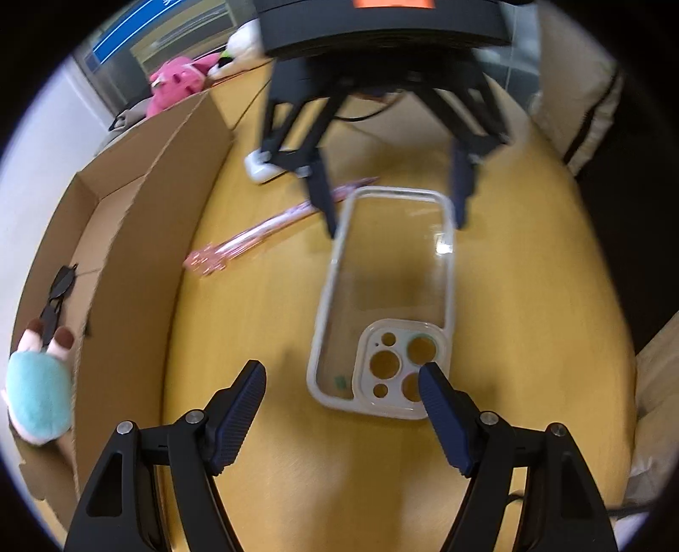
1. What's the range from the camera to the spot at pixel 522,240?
157 millimetres
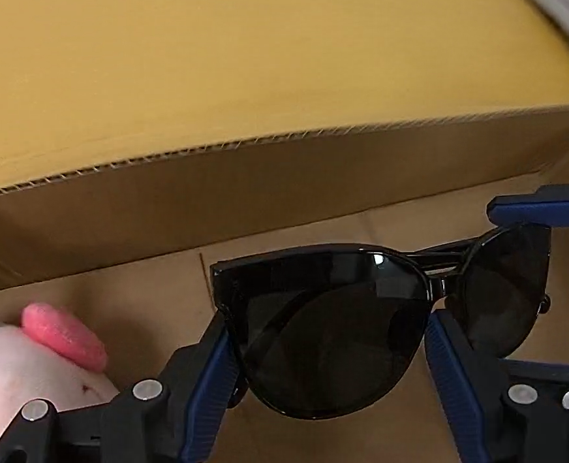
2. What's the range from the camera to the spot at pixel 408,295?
111 millimetres
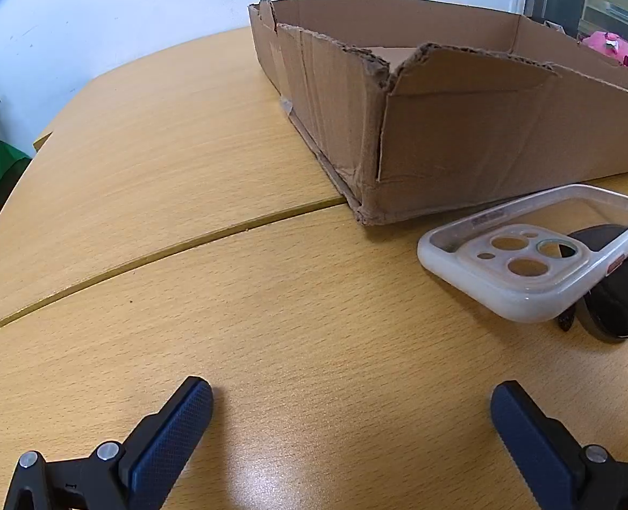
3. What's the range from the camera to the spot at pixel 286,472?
102 millimetres
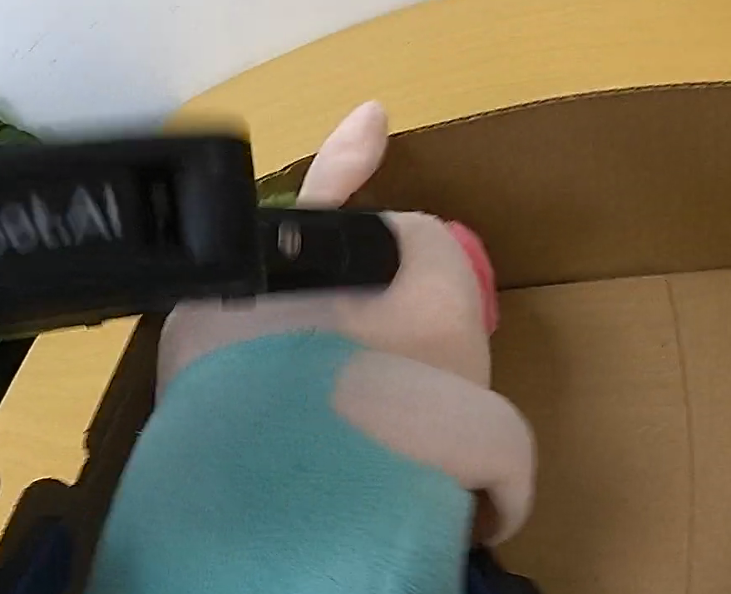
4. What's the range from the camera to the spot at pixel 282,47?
685 millimetres
